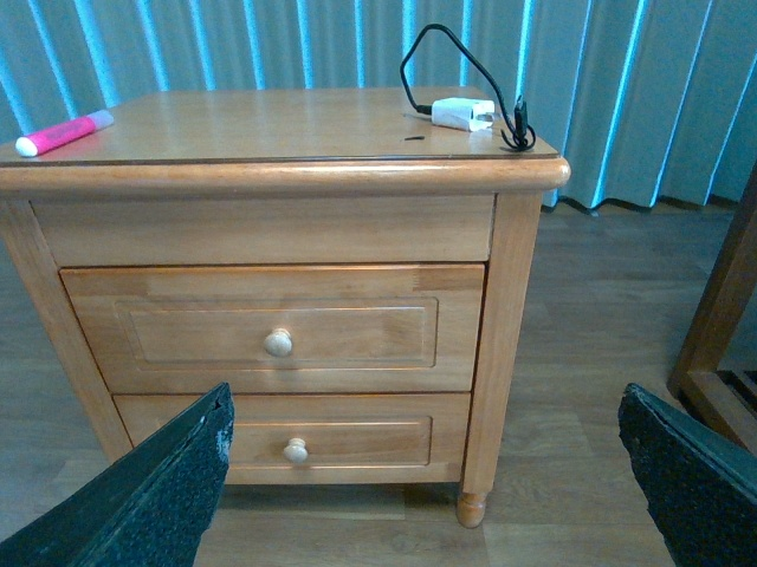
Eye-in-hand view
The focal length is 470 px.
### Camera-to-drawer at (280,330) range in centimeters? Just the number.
43.5

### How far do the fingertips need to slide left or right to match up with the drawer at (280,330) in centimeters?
10.0 to the left

